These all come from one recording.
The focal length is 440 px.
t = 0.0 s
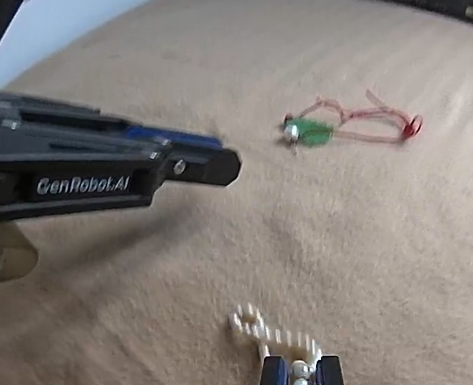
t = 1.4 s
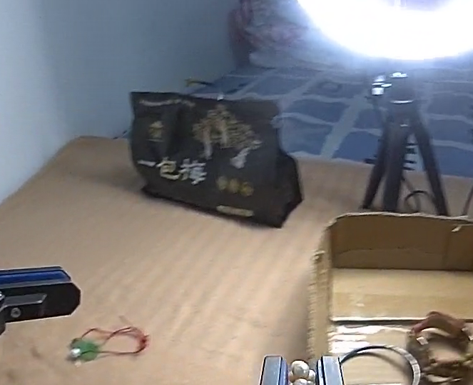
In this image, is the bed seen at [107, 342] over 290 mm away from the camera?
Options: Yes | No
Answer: Yes
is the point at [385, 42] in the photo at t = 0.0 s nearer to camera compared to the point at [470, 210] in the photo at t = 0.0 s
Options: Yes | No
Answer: No
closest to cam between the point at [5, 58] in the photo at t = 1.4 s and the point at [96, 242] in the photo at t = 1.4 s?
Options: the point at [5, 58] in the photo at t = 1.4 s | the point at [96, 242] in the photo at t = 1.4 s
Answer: the point at [96, 242] in the photo at t = 1.4 s
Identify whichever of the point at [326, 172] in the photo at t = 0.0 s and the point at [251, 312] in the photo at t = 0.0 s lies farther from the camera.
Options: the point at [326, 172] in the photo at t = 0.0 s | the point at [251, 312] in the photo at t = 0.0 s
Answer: the point at [326, 172] in the photo at t = 0.0 s
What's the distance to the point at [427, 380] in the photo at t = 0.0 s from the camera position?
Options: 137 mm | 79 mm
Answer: 137 mm
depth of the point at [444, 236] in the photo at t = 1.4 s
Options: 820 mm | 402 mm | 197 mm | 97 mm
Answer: 402 mm
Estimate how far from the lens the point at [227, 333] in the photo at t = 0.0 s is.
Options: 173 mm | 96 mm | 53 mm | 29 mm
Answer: 173 mm
